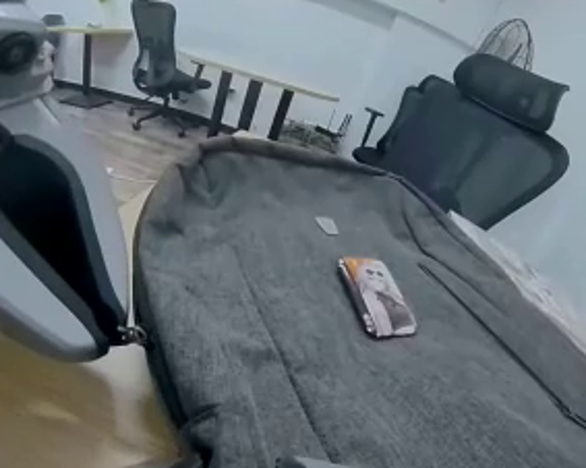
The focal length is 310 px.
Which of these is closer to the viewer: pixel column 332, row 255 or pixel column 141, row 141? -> pixel column 332, row 255
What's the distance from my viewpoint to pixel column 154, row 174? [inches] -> 69.3
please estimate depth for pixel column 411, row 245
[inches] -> 12.9
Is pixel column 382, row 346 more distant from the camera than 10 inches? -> no
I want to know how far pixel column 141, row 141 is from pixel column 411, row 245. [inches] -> 86.6
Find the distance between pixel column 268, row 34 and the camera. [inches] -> 93.0
